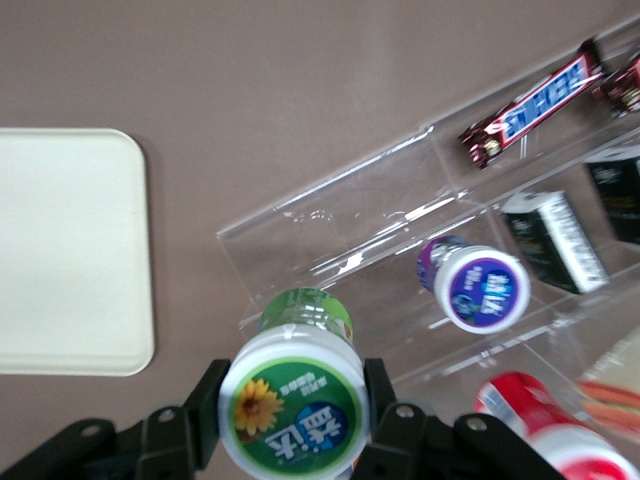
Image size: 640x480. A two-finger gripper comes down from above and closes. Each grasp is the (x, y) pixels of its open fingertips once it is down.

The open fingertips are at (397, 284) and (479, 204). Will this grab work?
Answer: No

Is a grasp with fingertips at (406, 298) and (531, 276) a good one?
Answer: Yes

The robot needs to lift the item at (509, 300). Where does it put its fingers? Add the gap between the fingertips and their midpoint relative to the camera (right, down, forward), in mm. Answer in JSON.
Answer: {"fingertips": [[436, 326], [500, 234]], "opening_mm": 77, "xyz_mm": [100, 28, 268]}

